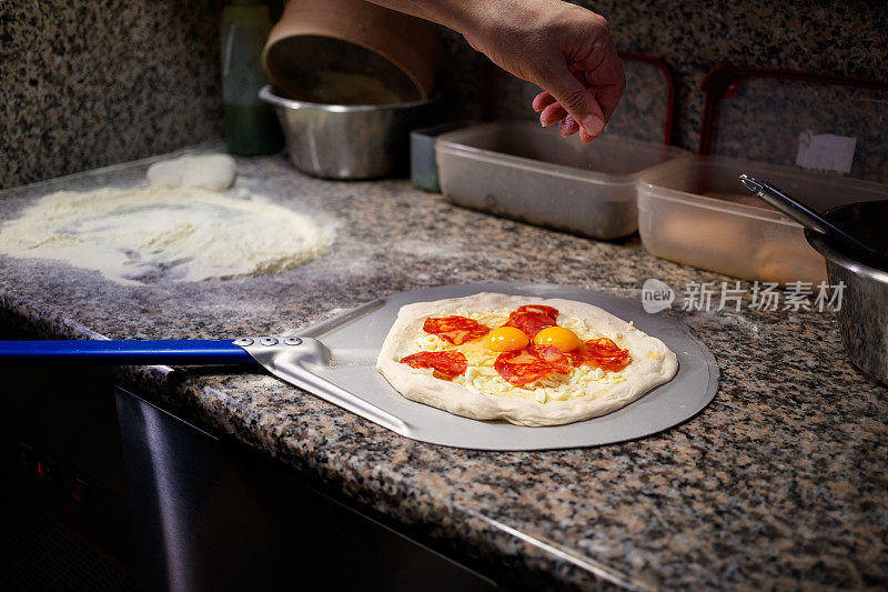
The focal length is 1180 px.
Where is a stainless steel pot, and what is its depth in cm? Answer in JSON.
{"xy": [347, 134], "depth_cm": 169.8}
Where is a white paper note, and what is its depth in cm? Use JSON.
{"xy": [826, 151], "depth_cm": 147.5}
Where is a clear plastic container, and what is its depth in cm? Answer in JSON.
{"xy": [547, 177], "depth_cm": 151.8}
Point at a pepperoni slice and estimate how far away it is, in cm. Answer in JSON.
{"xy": [531, 364], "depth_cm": 119.8}
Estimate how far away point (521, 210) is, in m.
1.577
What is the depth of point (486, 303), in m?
1.322
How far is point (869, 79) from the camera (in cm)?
142.0
